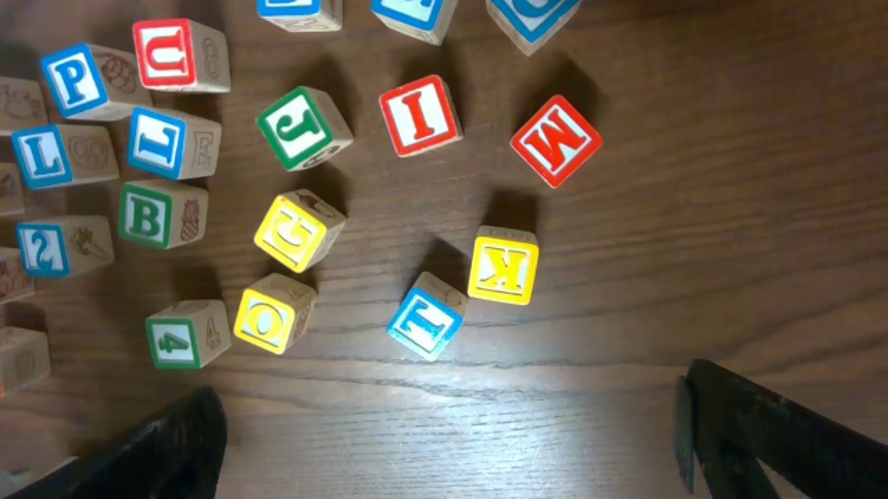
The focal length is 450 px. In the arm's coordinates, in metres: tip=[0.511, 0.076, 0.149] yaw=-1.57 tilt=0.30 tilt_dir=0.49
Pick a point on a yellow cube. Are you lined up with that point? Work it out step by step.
Yellow cube: at (303, 222)
Going straight down, the gripper lands at: (477, 277)
Gap right in the image ~ -0.087 m
Gap up in the image ~ 0.025 m
Image right, in the arm's axes = (cos(yaw), sin(yaw)) = (cos(-1.57), sin(-1.57)) = (0.001, -1.000)
Image up, in the arm's axes = (-sin(yaw), cos(yaw)) = (1.000, 0.001)
Move = gap right * image right + gap up * image up = -0.087 * (0.001, -1.000) + 0.025 * (1.000, 0.001) = (0.025, 0.087) m
Target = tip + move = (0.511, 0.076) + (0.025, 0.087) = (0.536, 0.163) m
Length of the move = sqrt(0.025**2 + 0.087**2) = 0.091 m
Lined up (within 0.02 m)? 0.091 >= 0.02, so no
